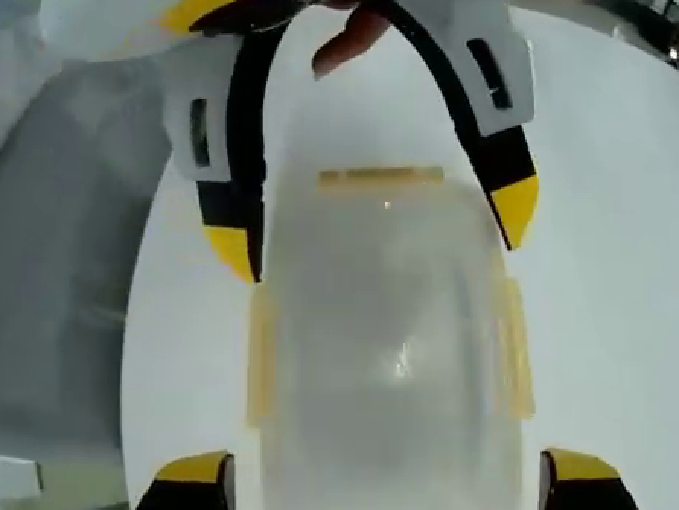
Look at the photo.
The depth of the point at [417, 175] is 9.6 inches.
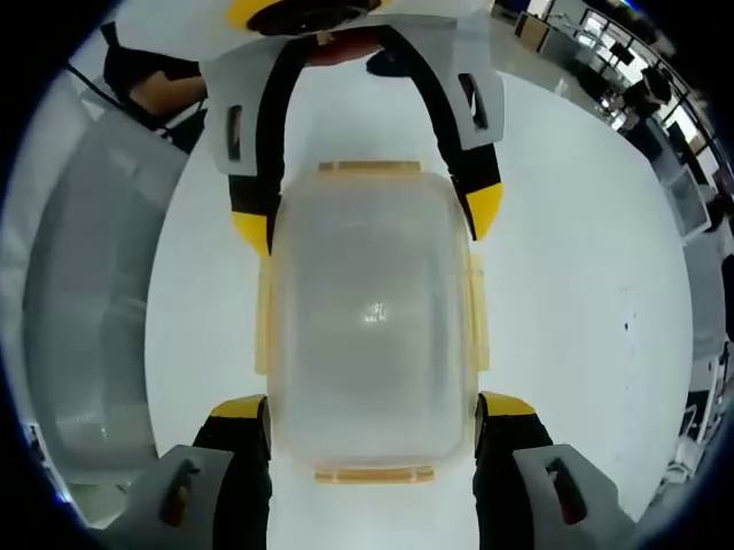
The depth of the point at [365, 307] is 5.4 inches.
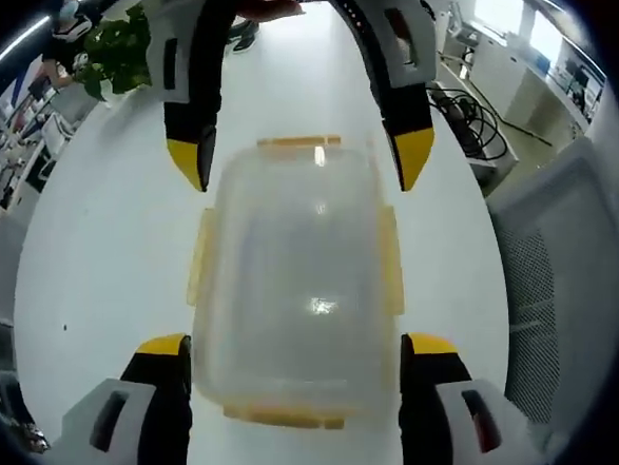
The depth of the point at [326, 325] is 6.5 inches.
